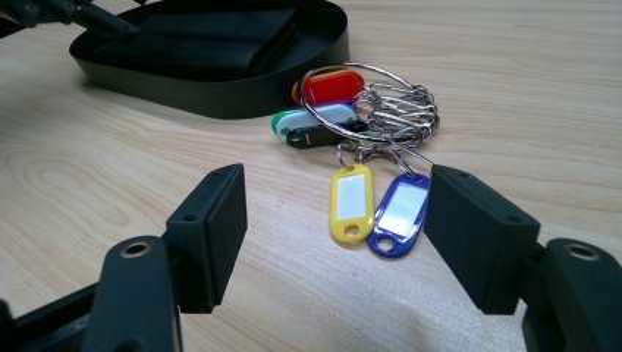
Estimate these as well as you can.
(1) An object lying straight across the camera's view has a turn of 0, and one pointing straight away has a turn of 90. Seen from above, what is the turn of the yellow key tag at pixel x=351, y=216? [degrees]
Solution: 82
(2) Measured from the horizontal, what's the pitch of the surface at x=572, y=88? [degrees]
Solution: 0
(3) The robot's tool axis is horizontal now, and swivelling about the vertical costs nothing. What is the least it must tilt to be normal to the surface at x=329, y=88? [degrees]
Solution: 22
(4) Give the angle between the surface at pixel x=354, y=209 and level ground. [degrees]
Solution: 8
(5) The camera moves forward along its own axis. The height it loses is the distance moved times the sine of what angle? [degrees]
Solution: 45
